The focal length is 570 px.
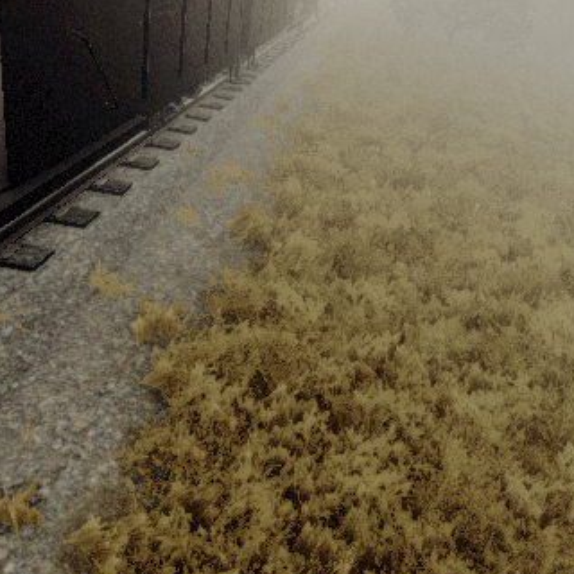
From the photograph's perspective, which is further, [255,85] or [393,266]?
[255,85]

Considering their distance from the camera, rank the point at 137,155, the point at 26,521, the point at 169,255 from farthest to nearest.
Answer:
the point at 137,155 > the point at 169,255 > the point at 26,521

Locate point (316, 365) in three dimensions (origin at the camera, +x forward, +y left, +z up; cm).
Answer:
(571, -32, -72)

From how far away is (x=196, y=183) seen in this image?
8658 millimetres

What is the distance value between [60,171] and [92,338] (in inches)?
57.5

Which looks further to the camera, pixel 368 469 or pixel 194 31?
pixel 194 31

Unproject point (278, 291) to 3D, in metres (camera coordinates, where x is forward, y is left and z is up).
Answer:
(6.22, 0.05, -0.01)

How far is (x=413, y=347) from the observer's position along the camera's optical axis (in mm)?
6044

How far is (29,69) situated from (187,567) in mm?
3494

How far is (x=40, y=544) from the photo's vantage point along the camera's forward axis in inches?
144

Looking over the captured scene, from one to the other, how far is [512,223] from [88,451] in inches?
311

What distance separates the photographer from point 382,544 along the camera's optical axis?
413cm

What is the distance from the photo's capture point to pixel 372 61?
912 inches

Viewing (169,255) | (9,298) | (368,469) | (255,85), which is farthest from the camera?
(255,85)

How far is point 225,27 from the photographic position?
9.55 meters

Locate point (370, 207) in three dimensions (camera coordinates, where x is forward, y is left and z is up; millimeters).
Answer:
(9510, -1443, 1391)

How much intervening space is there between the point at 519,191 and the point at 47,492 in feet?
32.0

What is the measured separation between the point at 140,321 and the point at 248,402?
120cm

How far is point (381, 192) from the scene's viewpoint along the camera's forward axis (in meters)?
10.0

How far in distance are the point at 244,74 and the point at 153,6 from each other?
981 cm

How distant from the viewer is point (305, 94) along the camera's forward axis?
15461 mm

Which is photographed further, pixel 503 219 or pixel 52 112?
pixel 503 219

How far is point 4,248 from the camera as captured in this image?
596 centimetres
